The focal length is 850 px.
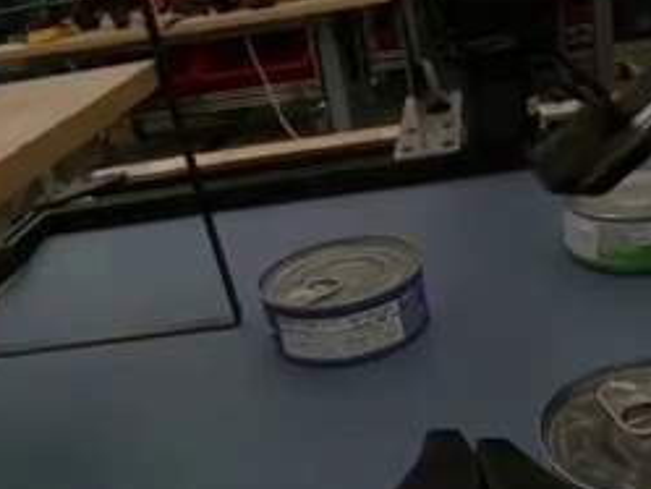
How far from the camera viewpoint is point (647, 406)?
278 millimetres

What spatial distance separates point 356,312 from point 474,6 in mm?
272

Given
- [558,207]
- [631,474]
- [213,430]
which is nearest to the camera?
[631,474]

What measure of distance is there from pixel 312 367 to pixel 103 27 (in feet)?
8.953

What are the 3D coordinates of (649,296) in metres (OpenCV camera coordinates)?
(0.162, 0.026, 0.409)

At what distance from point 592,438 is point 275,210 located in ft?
1.318

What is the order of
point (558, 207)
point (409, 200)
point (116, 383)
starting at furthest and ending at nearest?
point (409, 200) > point (558, 207) > point (116, 383)

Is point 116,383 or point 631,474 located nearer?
point 631,474

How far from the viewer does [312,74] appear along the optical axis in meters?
3.399

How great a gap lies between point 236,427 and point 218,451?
0.018 meters

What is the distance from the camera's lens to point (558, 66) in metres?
0.615

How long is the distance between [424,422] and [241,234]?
28.6 cm

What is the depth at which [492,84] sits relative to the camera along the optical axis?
0.616 metres

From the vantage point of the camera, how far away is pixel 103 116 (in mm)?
359

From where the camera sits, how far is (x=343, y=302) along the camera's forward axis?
1.313 feet

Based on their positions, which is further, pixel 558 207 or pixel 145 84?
pixel 558 207

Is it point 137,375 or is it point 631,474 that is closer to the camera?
point 631,474

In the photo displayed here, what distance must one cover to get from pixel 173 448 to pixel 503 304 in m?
0.179

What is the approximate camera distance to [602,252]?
1.434 ft

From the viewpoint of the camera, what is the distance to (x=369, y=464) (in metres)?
0.330

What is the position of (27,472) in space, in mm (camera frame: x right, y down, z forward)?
(-130, 101, 377)

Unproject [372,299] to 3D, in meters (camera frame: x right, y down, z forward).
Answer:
(0.023, 0.027, 0.400)

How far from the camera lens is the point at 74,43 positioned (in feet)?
9.263
